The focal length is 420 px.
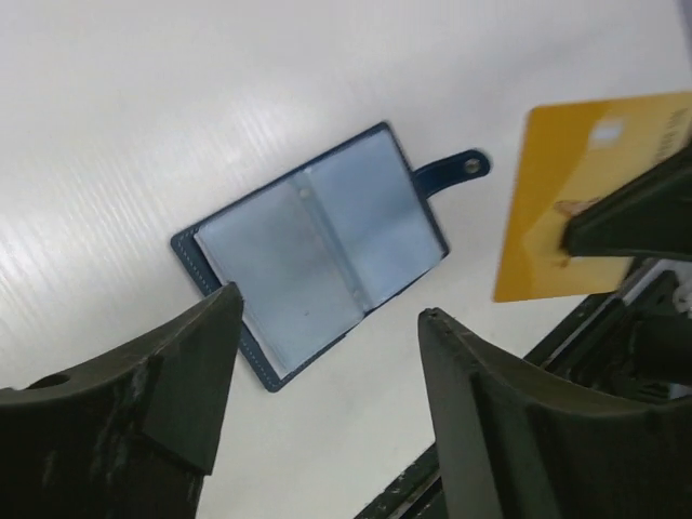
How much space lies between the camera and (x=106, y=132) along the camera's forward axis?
0.677ft

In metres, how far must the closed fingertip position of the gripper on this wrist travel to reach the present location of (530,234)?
0.079

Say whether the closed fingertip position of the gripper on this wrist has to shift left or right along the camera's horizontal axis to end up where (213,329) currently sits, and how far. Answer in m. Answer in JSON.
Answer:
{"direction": "left", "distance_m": 0.034}

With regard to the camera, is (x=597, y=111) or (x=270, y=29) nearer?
(x=597, y=111)

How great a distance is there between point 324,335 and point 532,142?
0.533ft

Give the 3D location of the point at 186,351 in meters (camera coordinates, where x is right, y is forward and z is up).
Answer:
(-0.040, 0.105, -0.022)

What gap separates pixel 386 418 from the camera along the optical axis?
28.4cm

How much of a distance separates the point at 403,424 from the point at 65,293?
21.7cm

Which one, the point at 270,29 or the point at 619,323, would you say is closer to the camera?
the point at 270,29

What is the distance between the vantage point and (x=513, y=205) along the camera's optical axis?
14.7 centimetres

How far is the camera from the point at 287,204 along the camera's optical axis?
242 mm

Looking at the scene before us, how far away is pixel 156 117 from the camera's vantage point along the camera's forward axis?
217 mm

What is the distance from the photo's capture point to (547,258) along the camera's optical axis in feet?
0.531

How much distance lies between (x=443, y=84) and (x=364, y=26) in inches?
2.83

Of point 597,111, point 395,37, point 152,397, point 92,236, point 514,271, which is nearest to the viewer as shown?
point 152,397

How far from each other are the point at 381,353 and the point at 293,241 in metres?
0.097

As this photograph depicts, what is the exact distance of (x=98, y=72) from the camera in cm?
20.5

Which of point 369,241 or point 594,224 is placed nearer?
point 594,224

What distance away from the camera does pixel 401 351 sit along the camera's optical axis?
28.9 cm

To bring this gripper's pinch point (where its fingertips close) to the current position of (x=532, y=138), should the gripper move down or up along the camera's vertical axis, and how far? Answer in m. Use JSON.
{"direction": "up", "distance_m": 0.058}

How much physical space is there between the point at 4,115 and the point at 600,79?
1.541 feet

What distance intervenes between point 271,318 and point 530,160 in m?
0.157

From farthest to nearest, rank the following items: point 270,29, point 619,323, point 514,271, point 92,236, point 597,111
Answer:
1. point 619,323
2. point 270,29
3. point 92,236
4. point 514,271
5. point 597,111

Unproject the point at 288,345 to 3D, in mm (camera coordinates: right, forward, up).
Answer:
(-35, 242, -46)

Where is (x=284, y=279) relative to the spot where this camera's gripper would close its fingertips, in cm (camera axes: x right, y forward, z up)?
(-3.0, 9.2, 1.0)

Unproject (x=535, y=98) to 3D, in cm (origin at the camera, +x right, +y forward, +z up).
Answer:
(16.0, 36.0, 14.2)

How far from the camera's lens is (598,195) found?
0.146 meters
